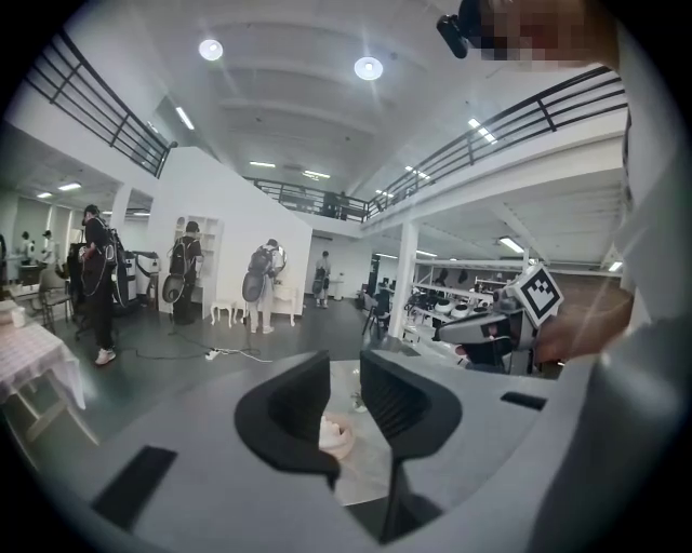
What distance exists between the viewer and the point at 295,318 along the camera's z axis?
11.532 feet

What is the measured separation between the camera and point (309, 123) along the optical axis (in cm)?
407.2

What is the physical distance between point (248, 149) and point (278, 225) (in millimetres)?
5036

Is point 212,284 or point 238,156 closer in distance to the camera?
point 212,284

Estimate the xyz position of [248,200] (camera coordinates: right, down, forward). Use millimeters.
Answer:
(-1982, -1520, 2903)

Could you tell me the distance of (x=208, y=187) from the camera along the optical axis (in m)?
2.525

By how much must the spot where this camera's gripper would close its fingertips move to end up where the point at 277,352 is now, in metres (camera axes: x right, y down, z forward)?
(-0.950, 1.051, 1.952)

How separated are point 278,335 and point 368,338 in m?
1.676

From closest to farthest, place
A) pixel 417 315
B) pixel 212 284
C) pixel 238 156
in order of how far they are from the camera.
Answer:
1. pixel 212 284
2. pixel 417 315
3. pixel 238 156

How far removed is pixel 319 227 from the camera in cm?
484.4

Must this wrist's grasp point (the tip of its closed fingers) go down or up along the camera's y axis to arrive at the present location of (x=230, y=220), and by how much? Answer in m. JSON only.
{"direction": "up", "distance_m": 1.131}

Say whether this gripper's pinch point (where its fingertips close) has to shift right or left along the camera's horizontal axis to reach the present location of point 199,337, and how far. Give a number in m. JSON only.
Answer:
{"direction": "left", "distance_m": 2.112}

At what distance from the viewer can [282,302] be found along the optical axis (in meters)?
3.357

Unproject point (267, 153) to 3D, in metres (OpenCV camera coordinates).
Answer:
(-3.165, -4.957, 5.444)

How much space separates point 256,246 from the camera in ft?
10.137

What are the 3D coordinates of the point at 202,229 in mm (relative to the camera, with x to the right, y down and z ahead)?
(-2709, -854, 2480)

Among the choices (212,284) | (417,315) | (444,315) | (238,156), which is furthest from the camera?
(238,156)

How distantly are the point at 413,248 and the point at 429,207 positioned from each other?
88.8 centimetres

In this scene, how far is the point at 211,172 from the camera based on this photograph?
250.2 cm

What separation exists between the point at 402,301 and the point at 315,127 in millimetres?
5871

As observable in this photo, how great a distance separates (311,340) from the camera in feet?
8.601

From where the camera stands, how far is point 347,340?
111.98 inches

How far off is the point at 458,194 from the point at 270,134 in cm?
625.4

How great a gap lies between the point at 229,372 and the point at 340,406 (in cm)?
162.4

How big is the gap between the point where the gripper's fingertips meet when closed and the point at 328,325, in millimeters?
3510

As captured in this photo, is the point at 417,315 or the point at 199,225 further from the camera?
the point at 417,315

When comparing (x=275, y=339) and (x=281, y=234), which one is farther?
(x=281, y=234)
